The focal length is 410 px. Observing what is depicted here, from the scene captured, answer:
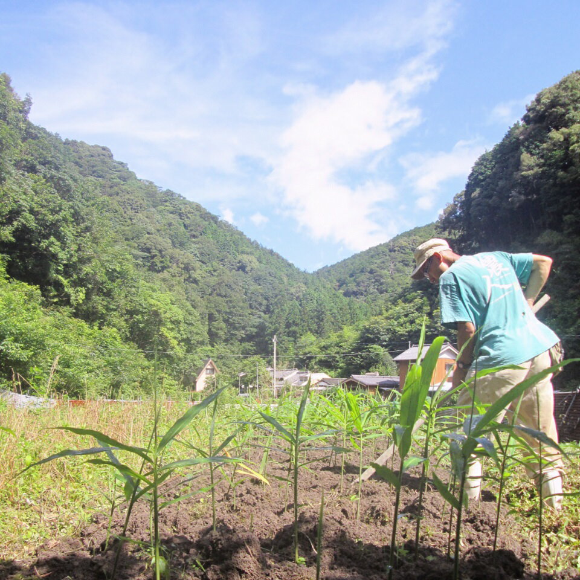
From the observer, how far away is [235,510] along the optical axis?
5.22 feet

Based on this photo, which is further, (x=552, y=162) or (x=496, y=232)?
(x=496, y=232)

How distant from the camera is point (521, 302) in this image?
2.05 metres

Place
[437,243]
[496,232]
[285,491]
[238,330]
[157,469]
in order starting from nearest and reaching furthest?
[157,469], [285,491], [437,243], [496,232], [238,330]

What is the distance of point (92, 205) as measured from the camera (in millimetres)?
31703

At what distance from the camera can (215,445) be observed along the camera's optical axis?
302 cm

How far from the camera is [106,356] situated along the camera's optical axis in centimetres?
2461

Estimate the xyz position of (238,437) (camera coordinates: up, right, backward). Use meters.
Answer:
(-0.86, -0.30, -2.38)

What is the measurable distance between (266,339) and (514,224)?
44.5 m

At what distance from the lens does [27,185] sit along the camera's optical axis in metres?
23.3

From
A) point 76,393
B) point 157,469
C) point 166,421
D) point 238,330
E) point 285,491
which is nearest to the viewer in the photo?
point 157,469

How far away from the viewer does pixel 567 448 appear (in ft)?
10.3

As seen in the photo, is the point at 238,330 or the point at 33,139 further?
the point at 238,330

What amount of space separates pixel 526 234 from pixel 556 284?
286 inches

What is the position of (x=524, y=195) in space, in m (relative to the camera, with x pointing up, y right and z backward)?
(5.57, 13.84, -24.05)

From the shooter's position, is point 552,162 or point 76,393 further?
point 552,162

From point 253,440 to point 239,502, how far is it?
1458 millimetres

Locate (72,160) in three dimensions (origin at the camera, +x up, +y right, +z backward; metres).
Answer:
(24.28, -40.70, -76.44)

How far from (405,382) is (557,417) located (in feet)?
16.0

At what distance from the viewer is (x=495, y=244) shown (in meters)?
26.2

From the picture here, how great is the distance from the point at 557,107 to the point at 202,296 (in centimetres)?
5228

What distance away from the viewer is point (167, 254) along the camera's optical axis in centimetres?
6162

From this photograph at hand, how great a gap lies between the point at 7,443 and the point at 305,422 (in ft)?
5.74
